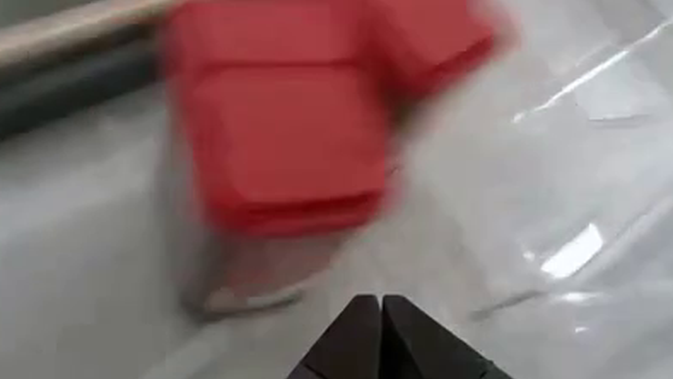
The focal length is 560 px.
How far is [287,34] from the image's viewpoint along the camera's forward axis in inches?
5.23

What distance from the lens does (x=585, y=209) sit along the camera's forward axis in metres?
0.27

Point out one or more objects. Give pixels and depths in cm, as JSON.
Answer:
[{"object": "red containers", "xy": [280, 123], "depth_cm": 11.9}]

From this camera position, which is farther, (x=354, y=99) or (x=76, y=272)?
(x=76, y=272)

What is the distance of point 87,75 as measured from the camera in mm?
209

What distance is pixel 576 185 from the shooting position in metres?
0.27

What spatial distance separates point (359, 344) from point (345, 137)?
56mm

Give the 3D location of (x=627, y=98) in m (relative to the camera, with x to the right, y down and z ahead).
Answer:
(0.164, -0.051, 0.316)

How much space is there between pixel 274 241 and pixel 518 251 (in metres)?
0.16

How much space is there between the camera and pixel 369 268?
0.21 metres

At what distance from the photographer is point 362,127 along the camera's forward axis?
12.8 centimetres

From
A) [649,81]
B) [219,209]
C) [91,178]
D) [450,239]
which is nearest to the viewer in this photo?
[219,209]

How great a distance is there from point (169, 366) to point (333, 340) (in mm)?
115

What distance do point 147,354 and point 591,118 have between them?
248 millimetres

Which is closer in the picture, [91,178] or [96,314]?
[96,314]

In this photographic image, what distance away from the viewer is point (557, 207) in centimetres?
26.1

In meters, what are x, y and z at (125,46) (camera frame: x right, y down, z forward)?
(-0.083, -0.056, 0.221)

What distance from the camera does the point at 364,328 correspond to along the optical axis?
8.6 centimetres
